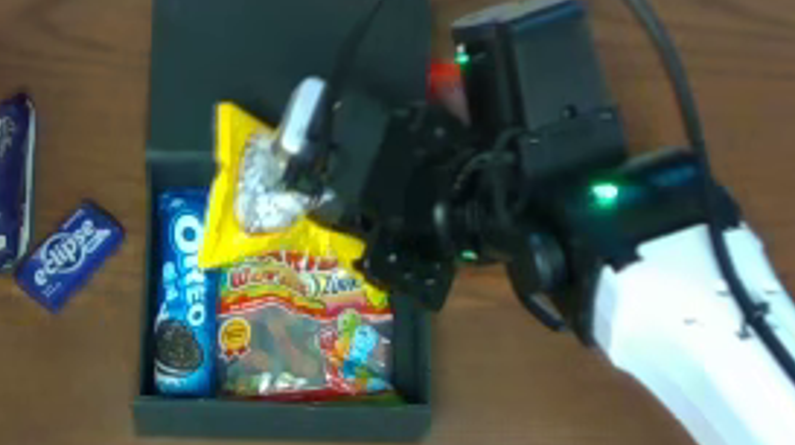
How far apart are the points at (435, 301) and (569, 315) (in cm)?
14.4
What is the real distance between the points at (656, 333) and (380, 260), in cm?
20.1
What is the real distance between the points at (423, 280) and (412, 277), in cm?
0.9
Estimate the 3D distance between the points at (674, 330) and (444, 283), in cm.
22.4
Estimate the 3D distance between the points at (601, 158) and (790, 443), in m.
0.19
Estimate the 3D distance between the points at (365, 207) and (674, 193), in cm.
19.8
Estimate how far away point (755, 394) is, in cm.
49.4
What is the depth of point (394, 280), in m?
0.71
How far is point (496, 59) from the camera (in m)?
0.61
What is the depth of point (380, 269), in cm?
70.7
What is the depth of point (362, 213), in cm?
72.3
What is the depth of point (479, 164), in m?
0.68
